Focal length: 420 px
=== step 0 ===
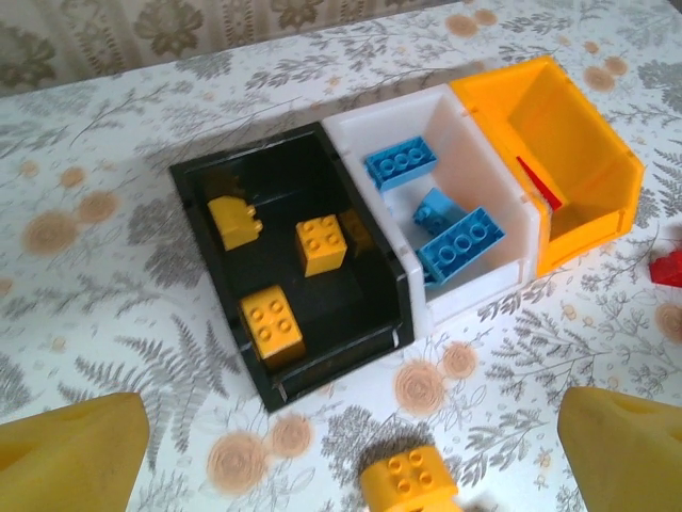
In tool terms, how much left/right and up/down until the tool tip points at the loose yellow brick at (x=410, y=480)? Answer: 4.3 cm right, 18.7 cm down
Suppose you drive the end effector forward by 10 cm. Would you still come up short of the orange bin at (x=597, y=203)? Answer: yes
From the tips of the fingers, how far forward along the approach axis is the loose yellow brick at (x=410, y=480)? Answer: 11.6 cm
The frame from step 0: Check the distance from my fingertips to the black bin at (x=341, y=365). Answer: 20.7 cm
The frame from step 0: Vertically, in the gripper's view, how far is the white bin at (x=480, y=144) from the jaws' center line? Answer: 0.7 cm up
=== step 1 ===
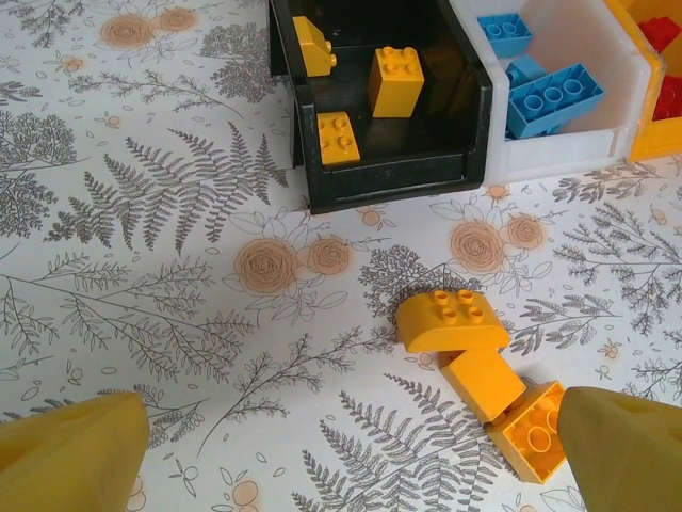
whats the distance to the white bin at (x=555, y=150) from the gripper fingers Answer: 26.6 cm
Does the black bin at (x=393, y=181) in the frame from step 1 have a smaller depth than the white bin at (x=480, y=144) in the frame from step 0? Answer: yes
